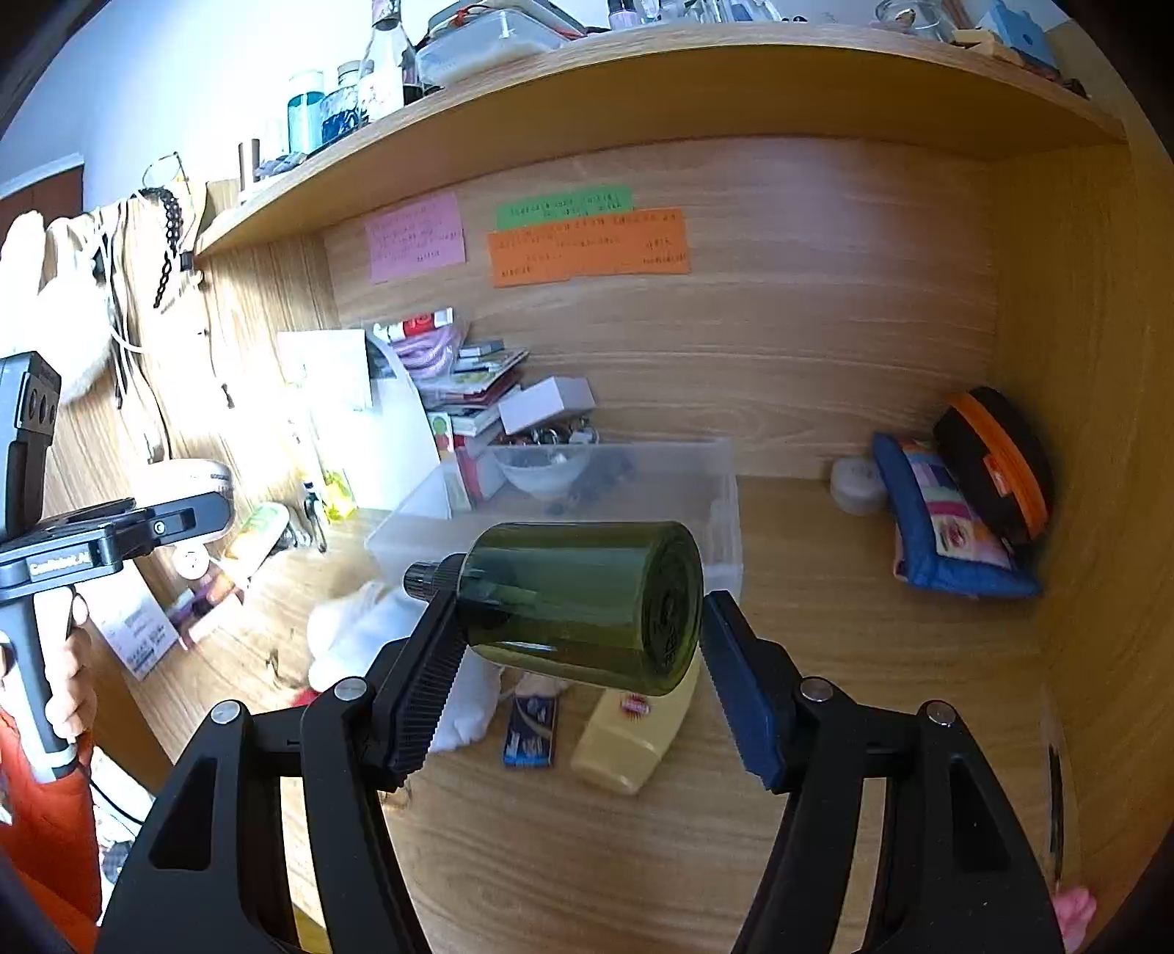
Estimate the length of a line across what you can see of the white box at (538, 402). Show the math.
Actual size ≈ 9.6 cm
Edge pixels: (500, 415), (589, 387)
Size in pixels = sqrt((589 - 500)^2 + (415 - 387)^2) = 93 px
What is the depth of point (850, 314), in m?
0.344
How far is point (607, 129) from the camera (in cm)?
27.5
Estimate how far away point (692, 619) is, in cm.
10.7
